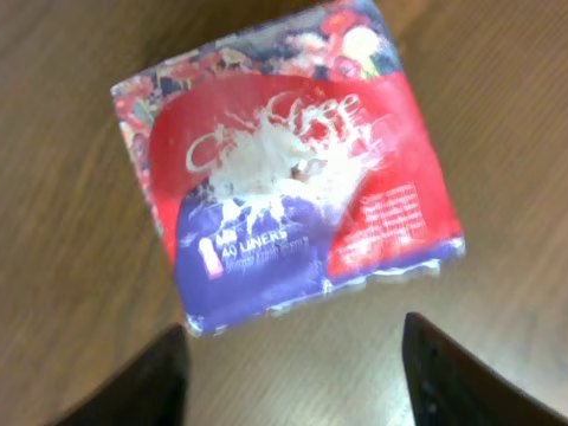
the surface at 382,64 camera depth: 0.146 metres
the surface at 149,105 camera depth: 0.153 metres
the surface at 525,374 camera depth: 0.222 metres
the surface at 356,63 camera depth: 0.146 metres
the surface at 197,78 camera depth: 0.151 metres
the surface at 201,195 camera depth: 0.145 metres
